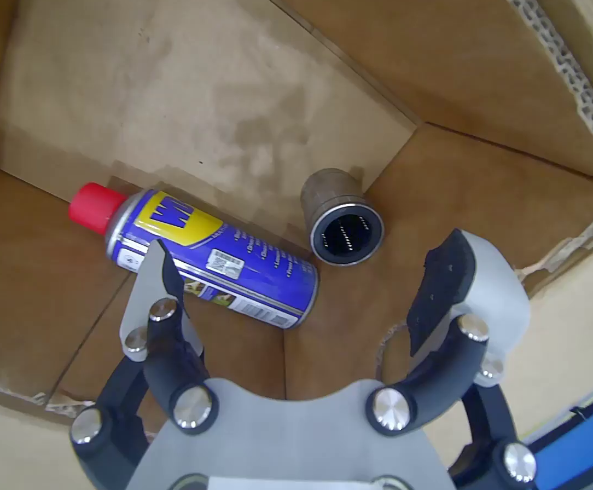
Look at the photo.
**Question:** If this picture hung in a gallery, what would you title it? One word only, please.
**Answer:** Reaching

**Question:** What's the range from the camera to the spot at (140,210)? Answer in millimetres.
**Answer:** 185 mm

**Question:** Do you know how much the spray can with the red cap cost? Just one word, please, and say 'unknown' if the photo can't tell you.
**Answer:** Unknown

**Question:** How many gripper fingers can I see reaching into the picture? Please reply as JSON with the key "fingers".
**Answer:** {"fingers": 2}

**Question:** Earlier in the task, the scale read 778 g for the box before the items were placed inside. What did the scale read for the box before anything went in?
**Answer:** The scale read 778 g.

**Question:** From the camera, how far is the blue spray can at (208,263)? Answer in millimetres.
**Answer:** 198 mm

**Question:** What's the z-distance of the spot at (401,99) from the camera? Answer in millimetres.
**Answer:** 187 mm

